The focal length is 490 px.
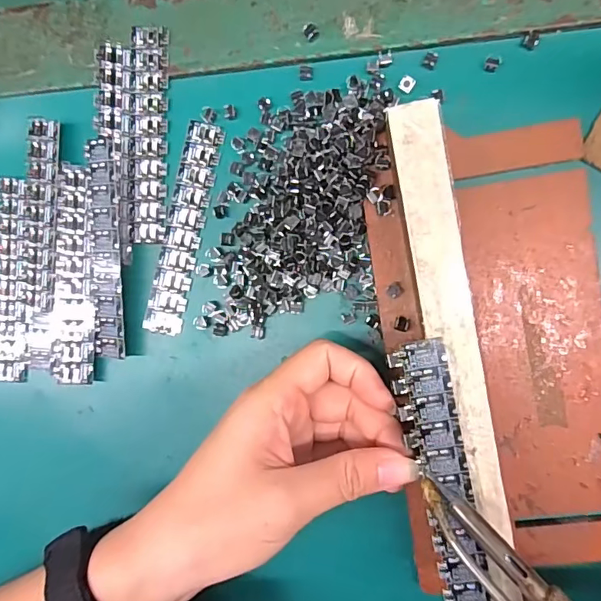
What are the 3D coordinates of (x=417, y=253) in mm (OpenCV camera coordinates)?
(48, -19, 201)

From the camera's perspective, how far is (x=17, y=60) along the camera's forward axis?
0.261m

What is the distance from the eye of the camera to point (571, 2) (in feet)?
0.735

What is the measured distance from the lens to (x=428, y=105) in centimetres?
19.9

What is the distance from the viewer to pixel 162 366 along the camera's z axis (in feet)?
0.841

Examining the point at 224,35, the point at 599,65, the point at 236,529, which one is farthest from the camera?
the point at 224,35

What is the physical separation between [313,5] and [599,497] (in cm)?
26.8

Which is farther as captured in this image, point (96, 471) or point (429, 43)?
point (96, 471)

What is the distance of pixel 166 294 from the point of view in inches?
10.00

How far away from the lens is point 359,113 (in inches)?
9.18

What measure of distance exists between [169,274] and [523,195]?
0.175m

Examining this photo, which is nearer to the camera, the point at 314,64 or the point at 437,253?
the point at 437,253

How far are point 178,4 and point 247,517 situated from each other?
246mm

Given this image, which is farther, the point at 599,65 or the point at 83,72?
the point at 83,72

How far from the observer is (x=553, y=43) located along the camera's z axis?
8.94 inches

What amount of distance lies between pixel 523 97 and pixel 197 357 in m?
0.203

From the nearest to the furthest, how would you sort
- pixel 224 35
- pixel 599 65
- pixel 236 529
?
1. pixel 236 529
2. pixel 599 65
3. pixel 224 35

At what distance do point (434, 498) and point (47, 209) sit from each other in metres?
0.229

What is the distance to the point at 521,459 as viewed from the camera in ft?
0.746

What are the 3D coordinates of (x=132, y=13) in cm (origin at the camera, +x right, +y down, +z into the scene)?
(-8.7, -14.8, 25.3)

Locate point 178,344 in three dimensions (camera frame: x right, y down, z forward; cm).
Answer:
(-6.3, 2.3, 25.5)

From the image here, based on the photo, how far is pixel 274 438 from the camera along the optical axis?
19.6 cm

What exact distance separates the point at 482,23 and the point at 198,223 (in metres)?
0.166
